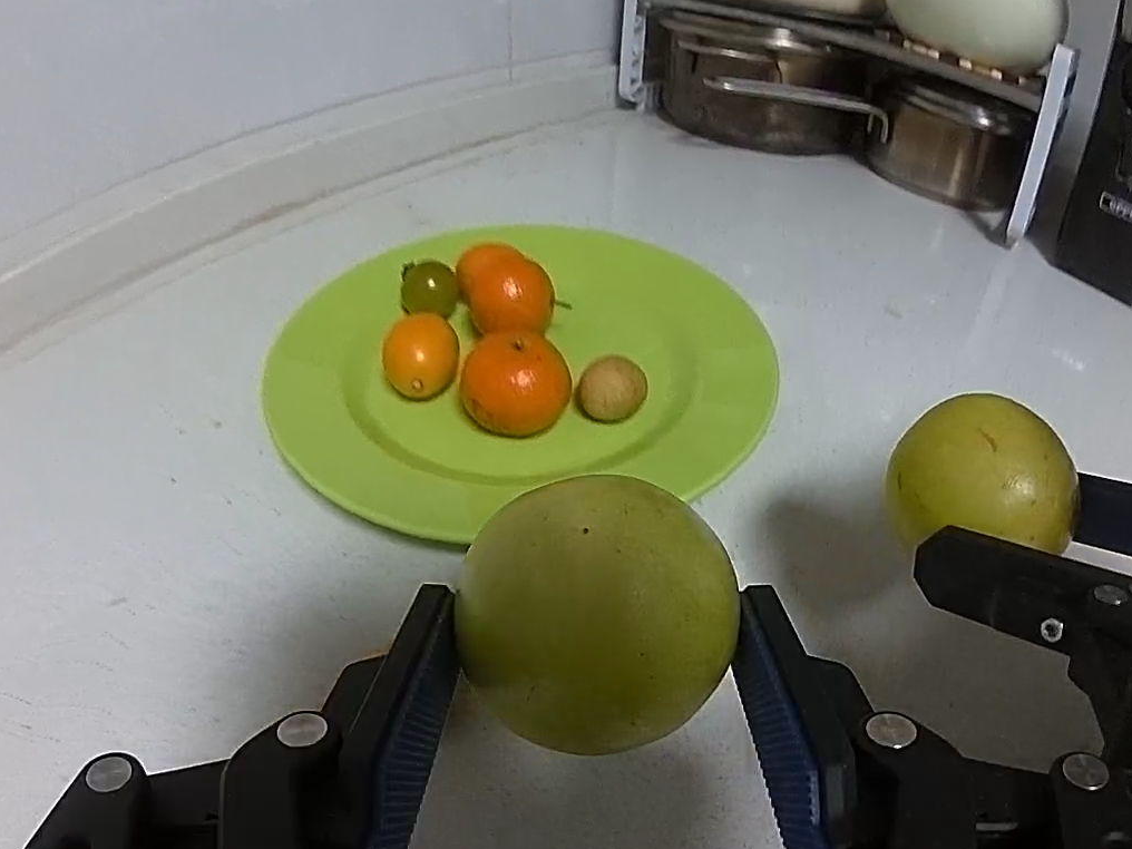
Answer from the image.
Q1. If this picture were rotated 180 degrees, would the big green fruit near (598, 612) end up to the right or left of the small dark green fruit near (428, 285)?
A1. Left

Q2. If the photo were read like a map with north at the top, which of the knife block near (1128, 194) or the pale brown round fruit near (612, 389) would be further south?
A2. The pale brown round fruit

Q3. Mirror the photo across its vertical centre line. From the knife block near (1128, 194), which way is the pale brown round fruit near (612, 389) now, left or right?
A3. Right

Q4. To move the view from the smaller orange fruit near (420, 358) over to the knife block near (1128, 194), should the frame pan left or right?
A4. Right

